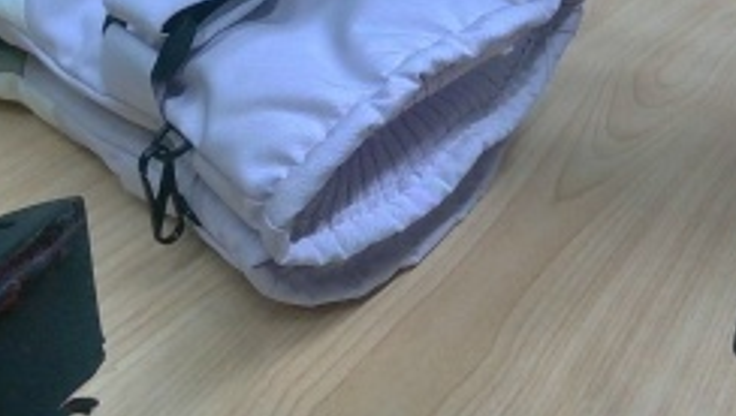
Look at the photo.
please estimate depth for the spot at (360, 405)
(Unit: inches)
Its depth is about 5.8 in.
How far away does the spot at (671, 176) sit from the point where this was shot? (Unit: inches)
8.7 in.
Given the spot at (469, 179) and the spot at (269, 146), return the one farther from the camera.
The farther one is the spot at (469, 179).
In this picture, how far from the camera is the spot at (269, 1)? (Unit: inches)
Somewhere near 6.1 in.
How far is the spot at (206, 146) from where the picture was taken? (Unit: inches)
Depth: 5.6 in.
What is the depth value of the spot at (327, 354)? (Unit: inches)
About 6.3 in from the camera.
